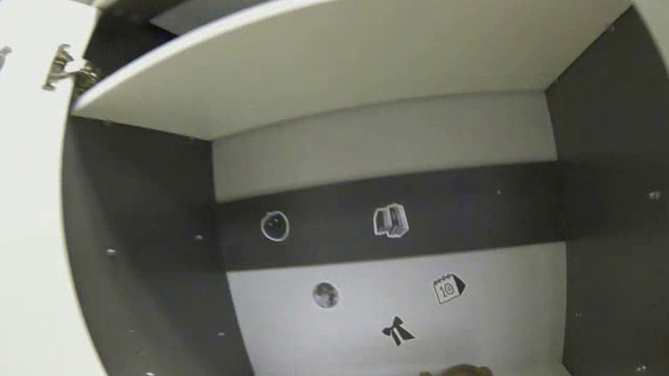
distance camera to the point at (534, 230) (cm) ... 39.4
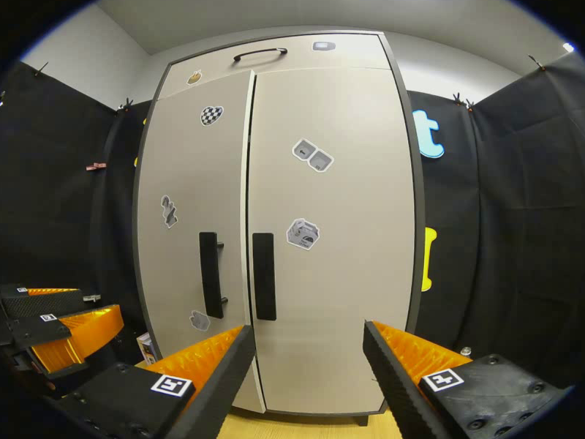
distance camera to the point at (314, 350) (cm) ... 33.4
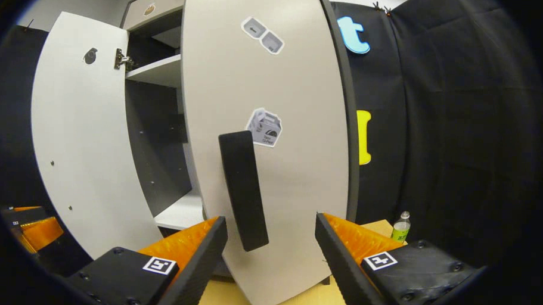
distance camera to the point at (356, 199) (cm) ... 34.1
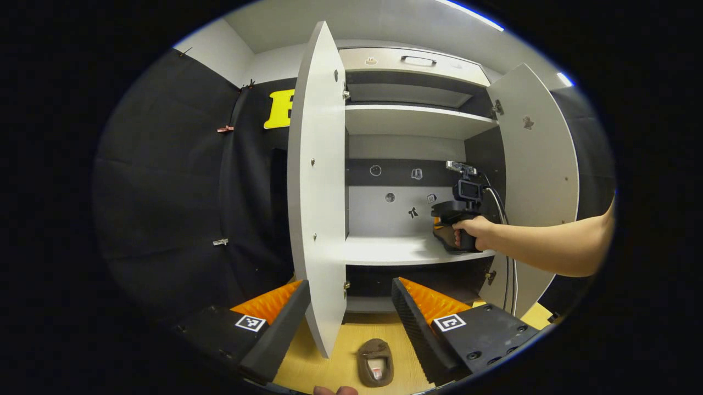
distance camera to the point at (272, 116) (cm) ... 85.3
